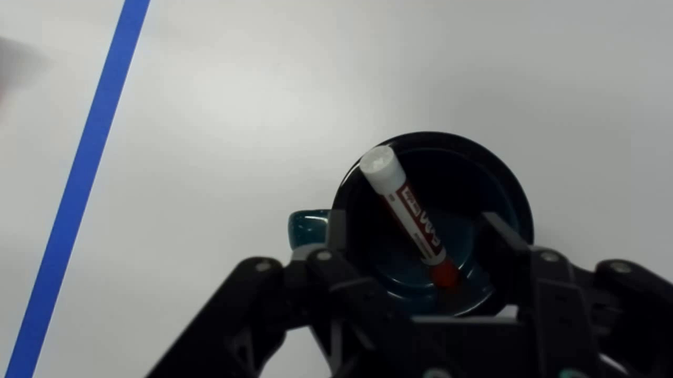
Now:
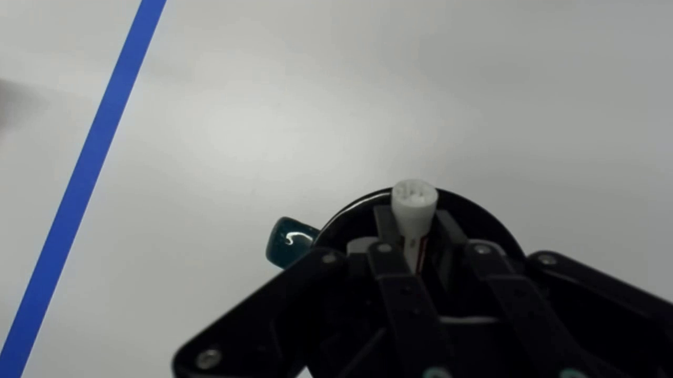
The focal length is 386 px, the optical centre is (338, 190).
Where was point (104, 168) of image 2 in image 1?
[113, 126]
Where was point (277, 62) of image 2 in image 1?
[274, 25]
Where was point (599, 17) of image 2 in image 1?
out of view
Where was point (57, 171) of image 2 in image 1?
[67, 128]
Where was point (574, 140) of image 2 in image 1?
[543, 100]
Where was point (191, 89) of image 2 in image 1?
[192, 50]
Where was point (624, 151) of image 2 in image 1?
[584, 110]
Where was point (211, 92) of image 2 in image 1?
[211, 53]
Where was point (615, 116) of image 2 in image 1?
[579, 78]
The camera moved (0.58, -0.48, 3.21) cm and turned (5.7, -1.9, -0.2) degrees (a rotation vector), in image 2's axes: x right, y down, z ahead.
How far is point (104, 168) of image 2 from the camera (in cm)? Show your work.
In image 1: (113, 126)
Lens distortion: small
With the camera's turn undone = (113, 126) rotated by (-5.7, 1.9, 0.2) degrees = (132, 165)
Shift in x = 132 - 104 = 28 px
Pixels from centre = 132 - 338 = -206 px
Depth = (focal length · move right - pixels from centre · move ahead) / shift = (386 · 0.58 - (-206) · 3.21) / 28 = (223.88 - (-661.26)) / 28 = 885.14 / 28 = 31.6 cm
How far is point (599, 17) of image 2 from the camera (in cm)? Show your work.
In image 1: out of view, so can't triangulate
Depth ≈ 27.1 cm
